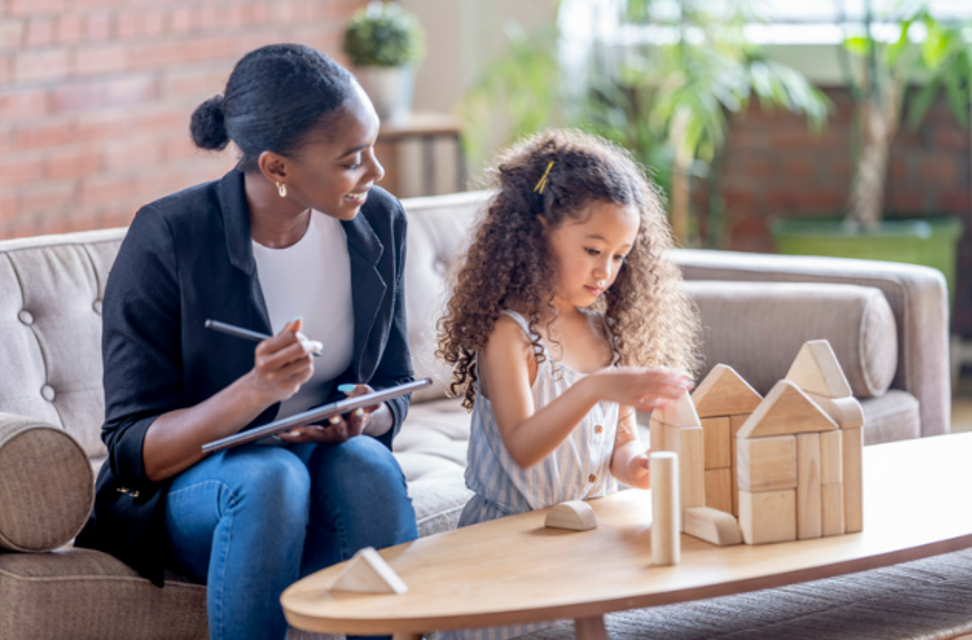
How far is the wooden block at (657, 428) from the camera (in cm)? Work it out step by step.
Endpoints: (655, 409), (659, 451)
Real span ≈ 4.9 cm
Apparent span = √((659 − 655)² + (451 − 409)²) = 42 px
Focal length ≈ 2740 px
Depth = focal length × real span / apparent span = 2740 × 4.9 / 42 = 319.7 cm
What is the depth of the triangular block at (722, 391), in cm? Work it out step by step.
Endpoints: (708, 373), (751, 412)
Real span ≈ 6.8 cm
Apparent span = √((751 − 708)² + (412 − 373)²) = 58 px
Depth = focal length × real span / apparent span = 2740 × 6.8 / 58 = 321.2 cm
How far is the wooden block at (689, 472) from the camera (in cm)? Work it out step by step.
Endpoints: (683, 427), (685, 509)
Real span ≈ 9.5 cm
Apparent span = √((685 − 683)² + (509 − 427)²) = 82 px
Depth = focal length × real span / apparent span = 2740 × 9.5 / 82 = 317.4 cm
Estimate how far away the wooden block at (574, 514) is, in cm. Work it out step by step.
Endpoints: (545, 516), (597, 521)
Real span ≈ 6.1 cm
Apparent span = √((597 − 545)² + (521 − 516)²) = 52 px
Depth = focal length × real span / apparent span = 2740 × 6.1 / 52 = 321.4 cm
